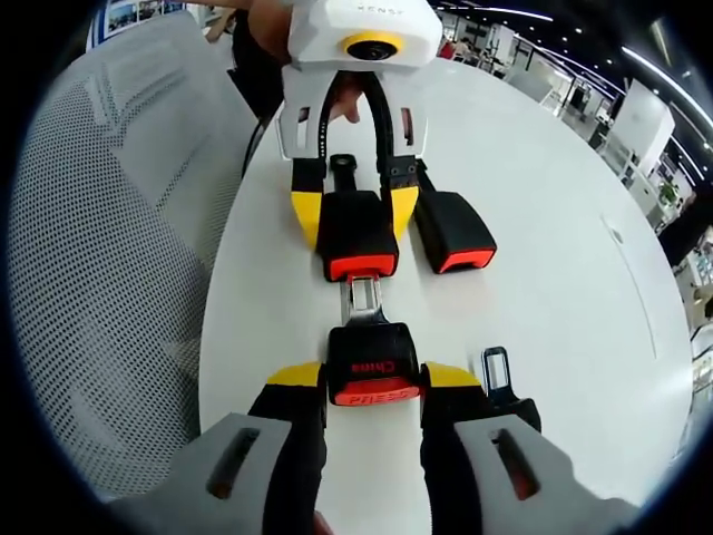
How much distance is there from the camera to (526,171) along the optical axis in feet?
0.951

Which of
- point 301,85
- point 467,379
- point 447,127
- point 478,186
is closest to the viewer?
point 467,379

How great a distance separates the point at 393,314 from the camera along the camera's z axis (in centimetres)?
15.9

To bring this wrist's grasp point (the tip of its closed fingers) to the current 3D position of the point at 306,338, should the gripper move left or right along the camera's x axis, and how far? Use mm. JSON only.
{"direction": "left", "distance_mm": 41}

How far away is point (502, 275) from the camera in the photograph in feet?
0.610

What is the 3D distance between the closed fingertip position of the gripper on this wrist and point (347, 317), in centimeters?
4.3

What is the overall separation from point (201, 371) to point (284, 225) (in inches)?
5.32

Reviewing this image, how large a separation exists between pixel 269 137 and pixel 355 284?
259 millimetres

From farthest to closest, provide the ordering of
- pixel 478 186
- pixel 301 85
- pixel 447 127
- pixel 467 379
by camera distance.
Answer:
pixel 447 127
pixel 478 186
pixel 301 85
pixel 467 379

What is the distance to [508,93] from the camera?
0.547 meters

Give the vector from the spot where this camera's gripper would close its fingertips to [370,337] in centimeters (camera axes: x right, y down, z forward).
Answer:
(-0.1, -2.3, 0.2)

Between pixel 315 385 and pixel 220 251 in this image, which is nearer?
pixel 315 385

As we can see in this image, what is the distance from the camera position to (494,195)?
245mm

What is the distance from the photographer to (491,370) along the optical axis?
13.4 cm

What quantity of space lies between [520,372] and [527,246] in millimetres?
137

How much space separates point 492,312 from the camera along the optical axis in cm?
16.6

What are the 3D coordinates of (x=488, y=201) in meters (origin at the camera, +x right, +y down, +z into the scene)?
(0.143, -0.076, 0.237)

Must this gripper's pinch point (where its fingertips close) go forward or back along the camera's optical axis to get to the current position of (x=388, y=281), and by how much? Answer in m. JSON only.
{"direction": "forward", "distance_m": 0.047}

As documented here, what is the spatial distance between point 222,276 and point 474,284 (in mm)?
201

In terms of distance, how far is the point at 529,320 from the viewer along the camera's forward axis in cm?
16.4

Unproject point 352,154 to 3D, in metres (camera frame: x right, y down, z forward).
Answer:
(-0.014, -0.134, 0.257)

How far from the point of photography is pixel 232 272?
0.163m

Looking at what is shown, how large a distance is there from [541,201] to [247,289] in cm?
37.3

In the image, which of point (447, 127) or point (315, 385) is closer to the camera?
point (315, 385)

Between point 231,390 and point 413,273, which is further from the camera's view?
point 413,273

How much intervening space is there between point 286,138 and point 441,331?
0.165 metres

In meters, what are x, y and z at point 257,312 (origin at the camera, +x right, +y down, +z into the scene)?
(-0.073, 0.031, 0.150)
